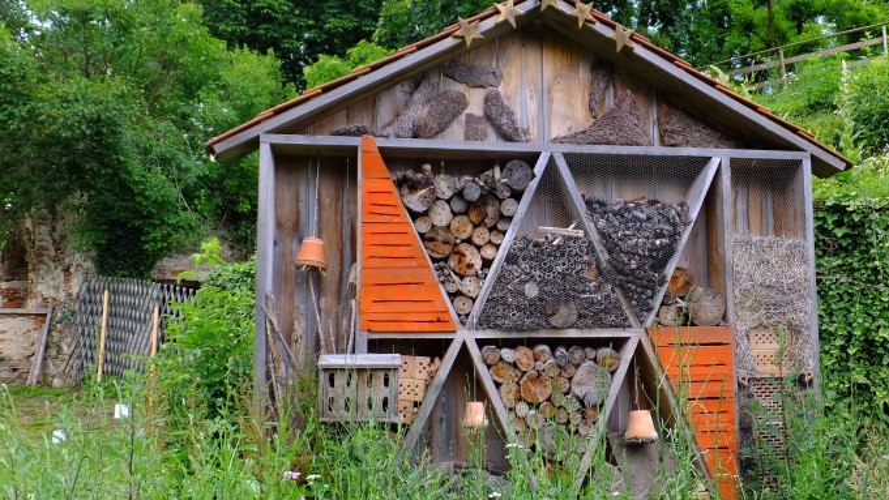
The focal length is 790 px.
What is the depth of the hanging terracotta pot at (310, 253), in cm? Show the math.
Endpoints: (311, 236), (311, 268)
Physical span: about 21.0 cm
Apparent span = 268 - 236 = 32 px
Depth = focal length * physical span / apparent span = 790 * 21.0 / 32 = 518.4 cm
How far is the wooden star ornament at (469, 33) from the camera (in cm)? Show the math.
Endpoints: (452, 35), (483, 35)
Physical span: about 20.7 cm
Apparent span = 483 - 452 = 31 px
Depth = focal length * physical span / apparent span = 790 * 20.7 / 31 = 527.5 cm
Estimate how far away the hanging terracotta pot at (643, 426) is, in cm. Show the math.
Endpoints: (641, 409), (641, 443)
Physical span: about 23.5 cm
Apparent span = 443 - 409 = 34 px
Depth = focal length * physical span / apparent span = 790 * 23.5 / 34 = 546.0 cm
